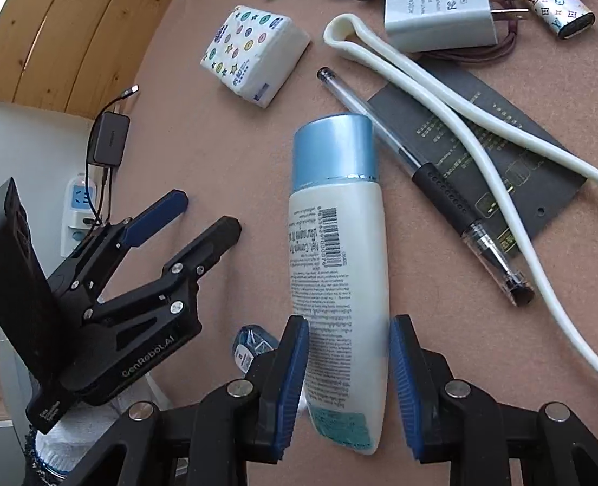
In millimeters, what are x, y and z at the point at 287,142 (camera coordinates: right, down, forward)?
(-7, -56, 183)

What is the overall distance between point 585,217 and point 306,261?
0.356ft

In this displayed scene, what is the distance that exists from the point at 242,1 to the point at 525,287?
30.2 cm

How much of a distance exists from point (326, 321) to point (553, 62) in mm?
142

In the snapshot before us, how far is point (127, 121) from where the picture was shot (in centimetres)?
37.6

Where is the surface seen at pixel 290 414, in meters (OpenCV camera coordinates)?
(-0.004, 0.046, 0.082)

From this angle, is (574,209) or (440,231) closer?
(574,209)

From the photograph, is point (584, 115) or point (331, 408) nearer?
point (584, 115)

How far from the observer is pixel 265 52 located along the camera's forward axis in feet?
0.545

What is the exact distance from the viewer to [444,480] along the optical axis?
0.112 meters

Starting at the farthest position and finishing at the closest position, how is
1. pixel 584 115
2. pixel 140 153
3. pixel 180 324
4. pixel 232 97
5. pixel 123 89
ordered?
pixel 123 89 → pixel 140 153 → pixel 232 97 → pixel 180 324 → pixel 584 115

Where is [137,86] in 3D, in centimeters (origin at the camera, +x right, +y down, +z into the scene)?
(-21.3, -19.4, 35.9)

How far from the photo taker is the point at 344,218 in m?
0.121

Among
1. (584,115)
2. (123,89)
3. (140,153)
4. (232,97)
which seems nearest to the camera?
(584,115)

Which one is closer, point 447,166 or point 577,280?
point 577,280

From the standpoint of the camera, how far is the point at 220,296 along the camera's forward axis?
0.215 metres

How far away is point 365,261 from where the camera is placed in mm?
118

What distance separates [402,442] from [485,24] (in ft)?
0.603

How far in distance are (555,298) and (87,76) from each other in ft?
1.737

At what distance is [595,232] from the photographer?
0.084m

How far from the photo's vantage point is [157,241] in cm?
28.4

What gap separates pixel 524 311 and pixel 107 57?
0.523m

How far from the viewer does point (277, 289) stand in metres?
0.181
